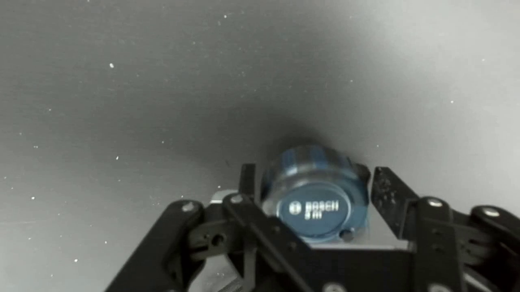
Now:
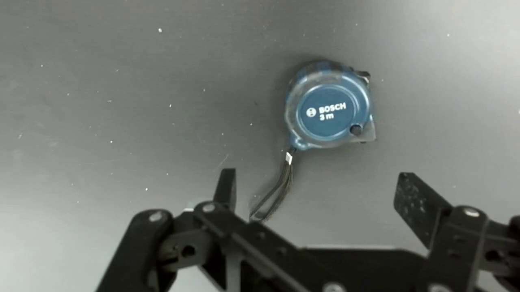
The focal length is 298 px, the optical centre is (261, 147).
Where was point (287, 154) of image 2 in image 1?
hidden
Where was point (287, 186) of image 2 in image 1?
hidden
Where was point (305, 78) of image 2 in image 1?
moved
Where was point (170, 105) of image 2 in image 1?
[117, 157]
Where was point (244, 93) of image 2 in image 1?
[213, 149]
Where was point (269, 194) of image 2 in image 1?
hidden
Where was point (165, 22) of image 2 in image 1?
[119, 56]
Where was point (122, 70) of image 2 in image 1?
[56, 110]
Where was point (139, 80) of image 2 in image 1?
[78, 124]
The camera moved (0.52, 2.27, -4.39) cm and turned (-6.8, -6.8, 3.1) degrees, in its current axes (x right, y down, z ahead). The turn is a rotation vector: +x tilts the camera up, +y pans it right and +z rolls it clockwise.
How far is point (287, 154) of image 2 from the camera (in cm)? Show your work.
Match in image 1: hidden, so can't triangulate
Depth by eye ≈ 25.9 cm
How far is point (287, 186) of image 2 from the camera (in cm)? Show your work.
Match in image 1: hidden, so can't triangulate
Depth by eye ≈ 27.3 cm
